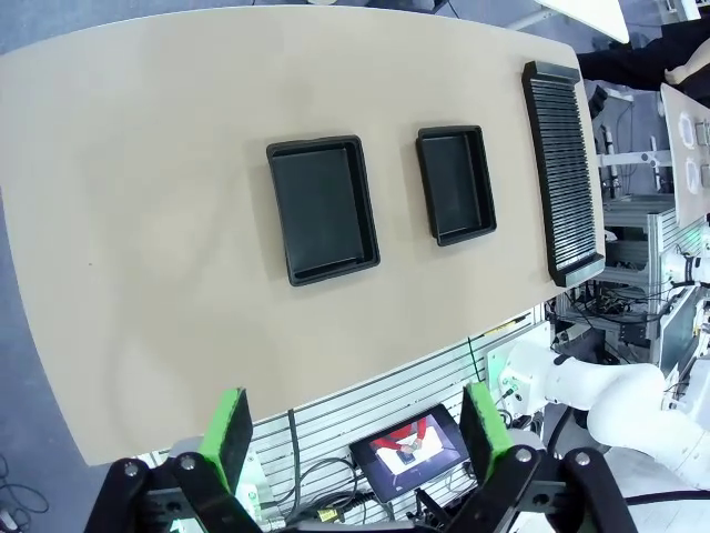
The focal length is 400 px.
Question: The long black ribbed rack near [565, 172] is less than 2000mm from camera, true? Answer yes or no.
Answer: yes

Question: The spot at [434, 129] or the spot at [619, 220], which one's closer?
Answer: the spot at [434, 129]

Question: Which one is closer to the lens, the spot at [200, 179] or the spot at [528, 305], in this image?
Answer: the spot at [200, 179]

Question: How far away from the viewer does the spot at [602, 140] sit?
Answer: 2392mm

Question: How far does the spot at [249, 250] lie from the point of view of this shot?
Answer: 525mm

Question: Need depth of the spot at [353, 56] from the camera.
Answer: 557mm

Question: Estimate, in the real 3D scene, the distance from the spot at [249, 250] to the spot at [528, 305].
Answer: 580mm

